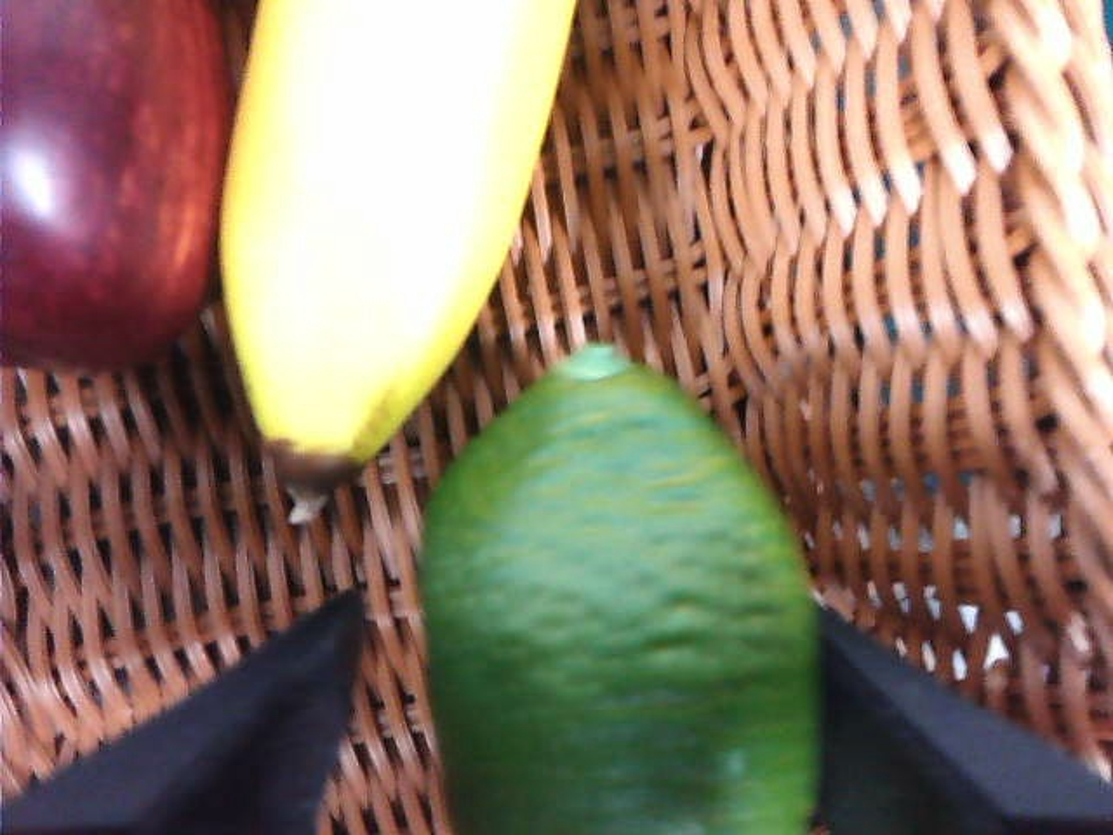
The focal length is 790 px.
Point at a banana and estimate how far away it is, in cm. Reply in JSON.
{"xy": [374, 209], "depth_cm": 9.8}
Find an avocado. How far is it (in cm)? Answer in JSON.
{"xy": [618, 607], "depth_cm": 8.9}
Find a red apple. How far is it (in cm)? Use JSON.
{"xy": [96, 176], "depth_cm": 9.0}
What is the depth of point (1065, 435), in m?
0.093
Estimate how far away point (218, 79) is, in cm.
10.2
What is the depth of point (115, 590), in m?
0.140
